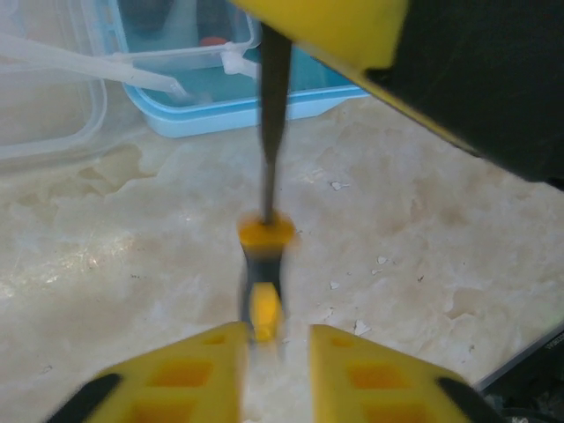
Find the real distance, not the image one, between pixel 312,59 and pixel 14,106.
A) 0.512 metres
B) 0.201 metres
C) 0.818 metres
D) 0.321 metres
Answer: B
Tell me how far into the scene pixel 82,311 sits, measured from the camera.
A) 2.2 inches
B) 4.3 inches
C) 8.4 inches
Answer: C
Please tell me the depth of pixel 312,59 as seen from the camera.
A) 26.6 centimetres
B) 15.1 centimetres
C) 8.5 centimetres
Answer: A
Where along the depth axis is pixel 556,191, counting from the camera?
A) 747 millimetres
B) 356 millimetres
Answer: B
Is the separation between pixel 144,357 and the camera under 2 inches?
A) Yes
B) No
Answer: B
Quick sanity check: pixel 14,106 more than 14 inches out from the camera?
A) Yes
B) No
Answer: B
